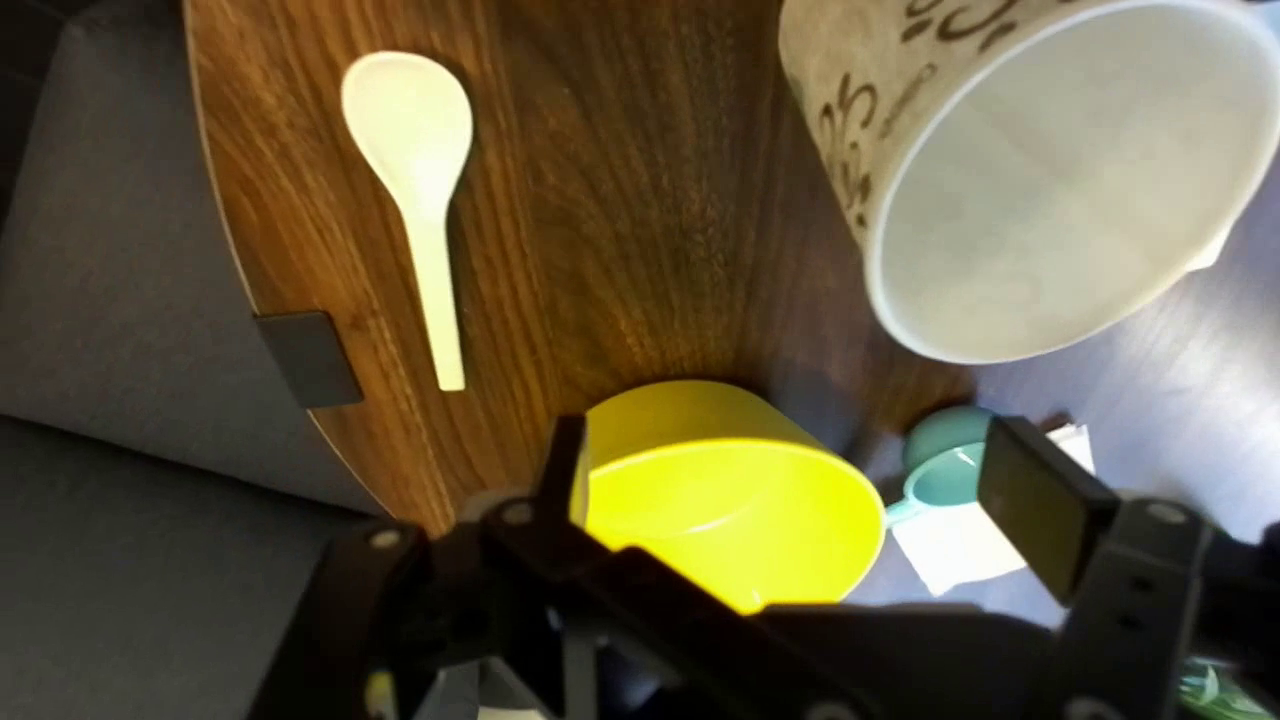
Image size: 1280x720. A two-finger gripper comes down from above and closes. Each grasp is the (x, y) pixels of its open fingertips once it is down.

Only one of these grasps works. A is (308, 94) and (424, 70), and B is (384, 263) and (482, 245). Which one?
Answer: B

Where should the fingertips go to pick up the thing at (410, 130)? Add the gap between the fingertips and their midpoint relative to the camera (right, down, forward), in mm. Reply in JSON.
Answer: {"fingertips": [[377, 234], [484, 221]], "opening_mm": 38, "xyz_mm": [-76, -48, 261]}

